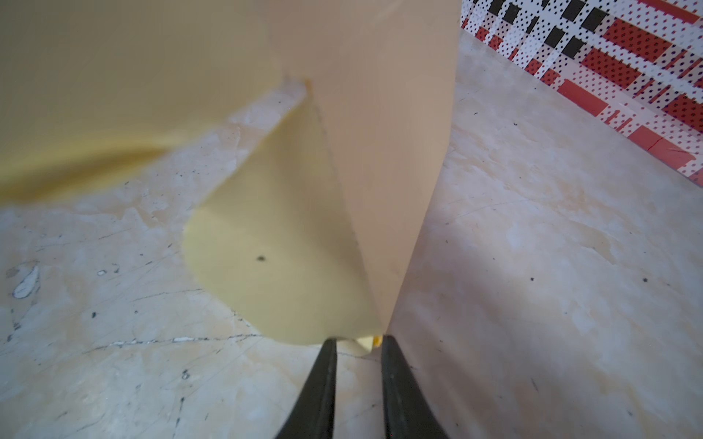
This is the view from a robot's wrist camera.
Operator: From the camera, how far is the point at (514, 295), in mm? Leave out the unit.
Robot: 173
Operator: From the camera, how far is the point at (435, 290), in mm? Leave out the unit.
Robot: 166
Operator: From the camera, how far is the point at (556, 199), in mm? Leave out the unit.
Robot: 231
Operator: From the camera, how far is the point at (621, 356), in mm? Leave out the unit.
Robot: 162
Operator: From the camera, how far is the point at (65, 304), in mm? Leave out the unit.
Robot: 130
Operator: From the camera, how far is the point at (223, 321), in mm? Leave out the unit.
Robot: 138
